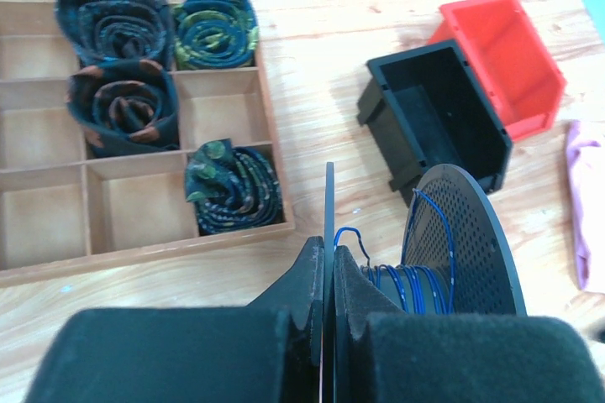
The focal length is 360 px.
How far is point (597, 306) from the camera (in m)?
0.462
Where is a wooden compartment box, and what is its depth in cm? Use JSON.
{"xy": [74, 213], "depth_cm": 34.0}
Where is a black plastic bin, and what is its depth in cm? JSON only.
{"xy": [428, 115], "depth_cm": 46.9}
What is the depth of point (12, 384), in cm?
30.0
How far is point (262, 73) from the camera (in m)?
0.378
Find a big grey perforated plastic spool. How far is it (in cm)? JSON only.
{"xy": [486, 285], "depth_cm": 13.3}
